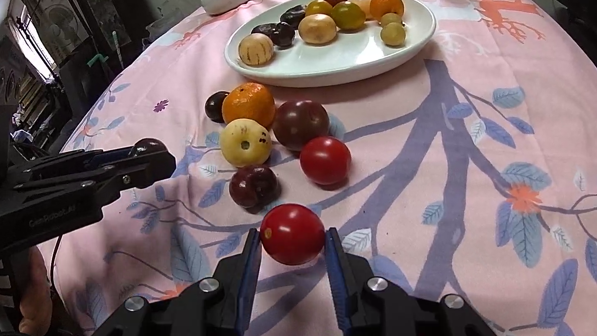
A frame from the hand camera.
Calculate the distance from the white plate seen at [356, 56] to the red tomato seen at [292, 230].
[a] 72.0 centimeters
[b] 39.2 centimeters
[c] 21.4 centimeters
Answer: c
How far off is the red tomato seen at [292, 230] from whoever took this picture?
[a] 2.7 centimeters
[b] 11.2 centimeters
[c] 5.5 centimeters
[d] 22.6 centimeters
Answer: b
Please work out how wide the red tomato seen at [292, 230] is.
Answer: 3.0 centimeters
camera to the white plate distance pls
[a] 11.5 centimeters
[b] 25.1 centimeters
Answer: b
